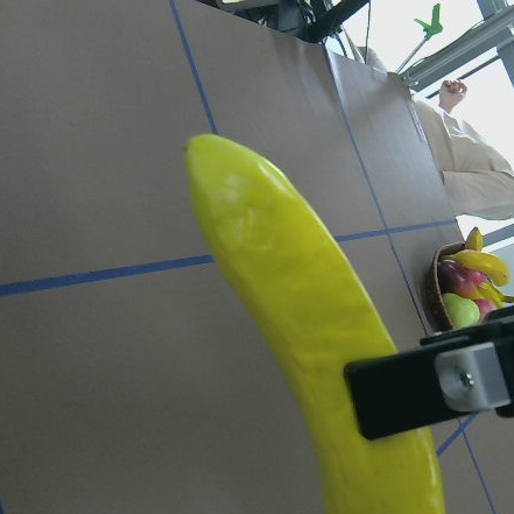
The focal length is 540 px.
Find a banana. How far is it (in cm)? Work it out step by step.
Position in the image: (486, 262)
Edges: (459, 251), (509, 276)
Size in the image = sqrt((509 - 459)^2 + (276 - 251)^2) = 56 px
Real size ≈ 12.2 cm
Distance from the camera = focal length * real size / size in the image = 540 * 12.2 / 56 = 117.6 cm
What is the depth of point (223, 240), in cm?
16.2
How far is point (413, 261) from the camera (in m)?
1.088
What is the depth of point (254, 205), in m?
0.162
